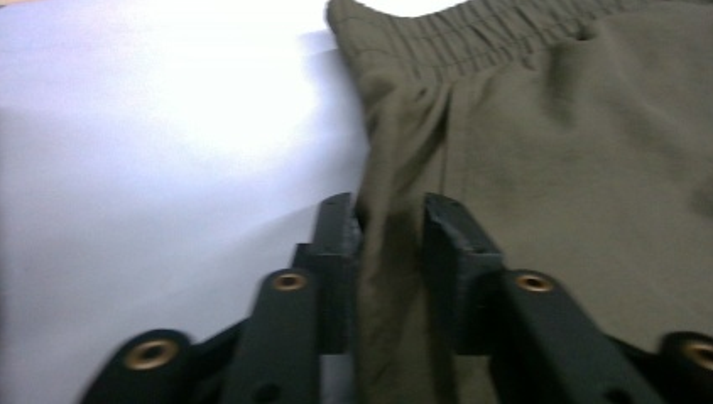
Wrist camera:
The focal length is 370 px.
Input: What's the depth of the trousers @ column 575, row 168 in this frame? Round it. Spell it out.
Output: Ten centimetres.
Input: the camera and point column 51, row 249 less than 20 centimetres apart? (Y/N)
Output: Y.
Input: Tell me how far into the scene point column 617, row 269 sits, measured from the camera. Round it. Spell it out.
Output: Ten centimetres.
